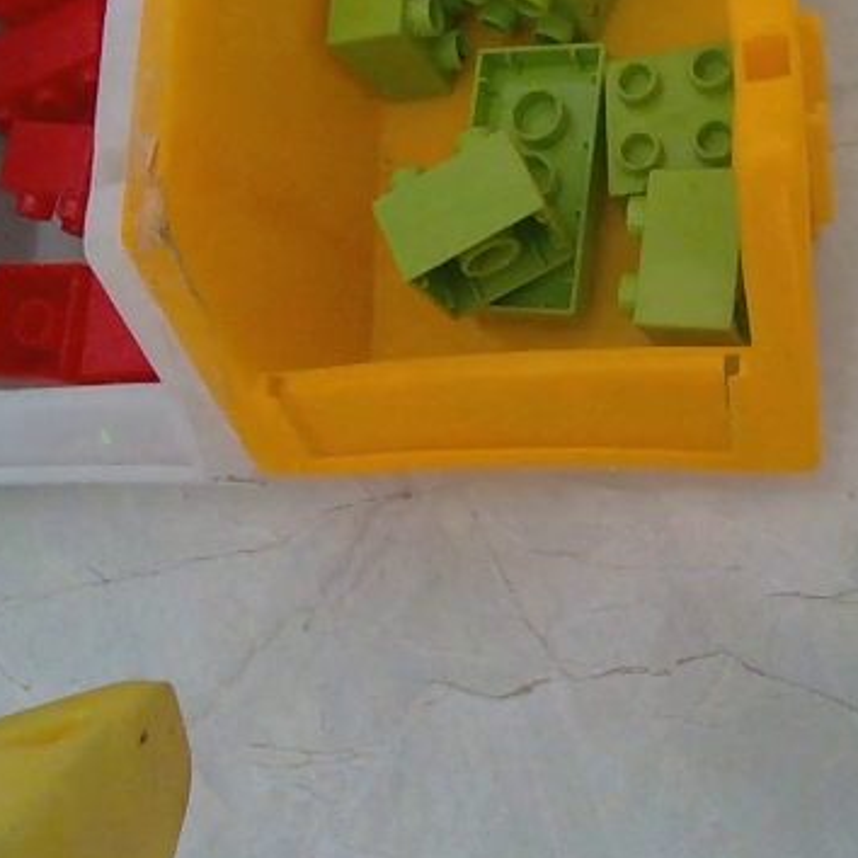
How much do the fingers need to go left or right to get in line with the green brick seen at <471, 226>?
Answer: 0.4 in to the left
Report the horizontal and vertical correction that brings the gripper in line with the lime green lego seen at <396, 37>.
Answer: 1.2 in to the left, then 1.8 in up
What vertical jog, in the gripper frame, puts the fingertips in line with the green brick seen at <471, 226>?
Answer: 0.6 in up
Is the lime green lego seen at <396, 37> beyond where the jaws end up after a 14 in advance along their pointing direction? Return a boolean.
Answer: false
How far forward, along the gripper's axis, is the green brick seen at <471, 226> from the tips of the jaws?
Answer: about 4.3 in
